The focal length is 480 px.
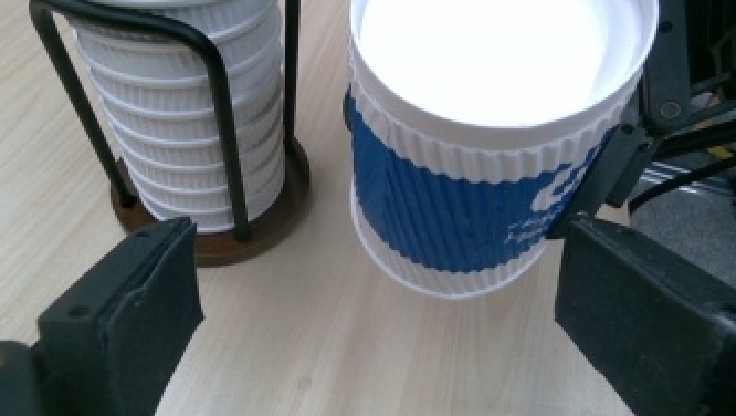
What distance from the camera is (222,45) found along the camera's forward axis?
6.34 inches

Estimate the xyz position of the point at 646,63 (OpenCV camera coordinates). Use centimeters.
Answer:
(7.9, -4.1, 14.2)

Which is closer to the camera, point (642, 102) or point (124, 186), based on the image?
point (642, 102)

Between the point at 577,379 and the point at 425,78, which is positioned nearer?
the point at 425,78

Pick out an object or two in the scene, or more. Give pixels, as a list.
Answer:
- wire holder (226, 133)

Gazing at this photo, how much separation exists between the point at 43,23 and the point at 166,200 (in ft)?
0.286

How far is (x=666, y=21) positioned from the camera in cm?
14.0

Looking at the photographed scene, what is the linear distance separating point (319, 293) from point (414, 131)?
157 millimetres

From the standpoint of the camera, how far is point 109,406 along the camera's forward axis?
65mm

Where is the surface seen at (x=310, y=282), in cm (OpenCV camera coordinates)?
(-2.9, 3.7, 23.9)

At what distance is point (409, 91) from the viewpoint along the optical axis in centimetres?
9.9

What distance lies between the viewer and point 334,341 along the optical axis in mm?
222

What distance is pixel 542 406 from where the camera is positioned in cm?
21.9

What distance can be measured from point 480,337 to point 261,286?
0.109 meters

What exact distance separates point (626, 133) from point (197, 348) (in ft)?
0.607

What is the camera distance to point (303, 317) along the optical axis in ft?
0.745

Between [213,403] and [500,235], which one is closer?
[500,235]

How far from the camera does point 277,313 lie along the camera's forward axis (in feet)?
0.743
